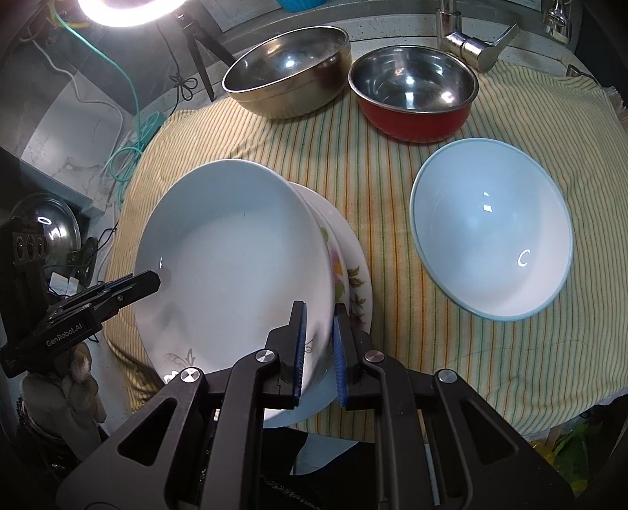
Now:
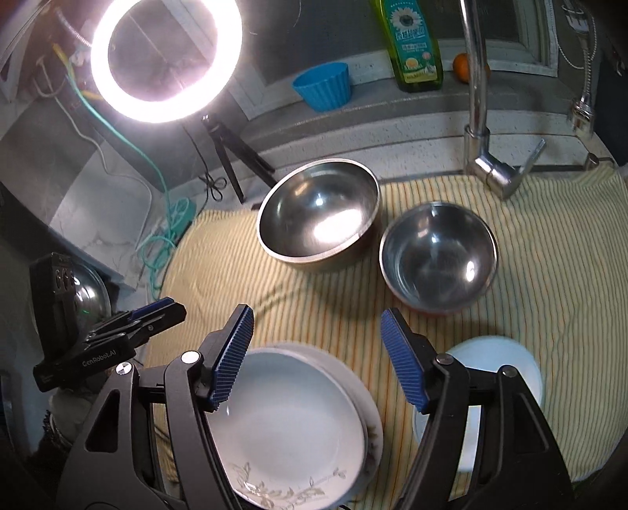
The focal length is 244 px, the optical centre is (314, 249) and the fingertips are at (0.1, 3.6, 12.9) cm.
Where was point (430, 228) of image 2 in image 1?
[405, 68]
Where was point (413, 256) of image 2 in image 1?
[389, 89]
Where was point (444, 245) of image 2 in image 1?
[421, 85]
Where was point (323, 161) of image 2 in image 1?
[294, 31]
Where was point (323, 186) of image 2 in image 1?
[294, 49]
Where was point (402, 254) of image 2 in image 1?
[378, 84]
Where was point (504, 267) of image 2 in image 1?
[489, 119]
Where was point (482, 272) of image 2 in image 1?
[461, 96]
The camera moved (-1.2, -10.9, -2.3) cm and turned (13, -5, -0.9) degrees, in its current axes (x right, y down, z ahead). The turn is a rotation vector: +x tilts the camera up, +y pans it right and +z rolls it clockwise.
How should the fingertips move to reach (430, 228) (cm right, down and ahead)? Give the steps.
Match in image 1: (405, 68)
Lens distortion: too large to triangulate
Depth ≈ 22.6 cm
Right of the camera ≈ 11.7 cm
Down from the camera ≈ -2.2 cm
Offset = (right, down, depth) - fingertips = (11.7, -2.2, 22.6) - (0.1, 3.6, 12.9) = (11.6, -5.8, 9.7) cm
Between the fingers? no
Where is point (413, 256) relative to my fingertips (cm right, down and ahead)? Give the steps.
Match in image 1: (389, 89)
Lens distortion: too large to triangulate
Depth ≈ 23.2 cm
Right of the camera ≈ 10.0 cm
Down from the camera ≈ 0.7 cm
Offset = (right, down, depth) - fingertips = (10.0, 0.7, 23.2) - (0.1, 3.6, 12.9) = (9.9, -2.9, 10.3) cm
Between the fingers? no
